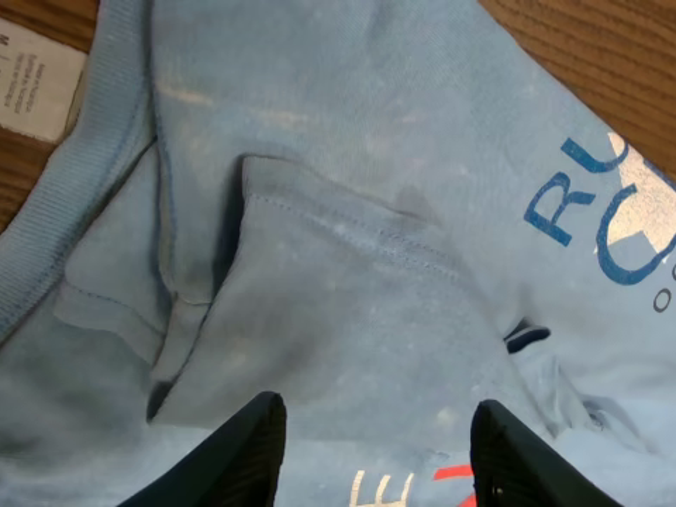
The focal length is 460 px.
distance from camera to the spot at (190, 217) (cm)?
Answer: around 14.8 centimeters
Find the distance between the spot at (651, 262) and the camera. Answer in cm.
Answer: around 22.2 centimeters
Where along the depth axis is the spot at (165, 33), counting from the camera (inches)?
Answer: around 5.3 inches
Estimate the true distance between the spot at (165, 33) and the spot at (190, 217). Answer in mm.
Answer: around 53 millimeters
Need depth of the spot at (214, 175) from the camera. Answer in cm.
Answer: around 14.6 centimeters
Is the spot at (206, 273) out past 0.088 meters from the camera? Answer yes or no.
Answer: yes
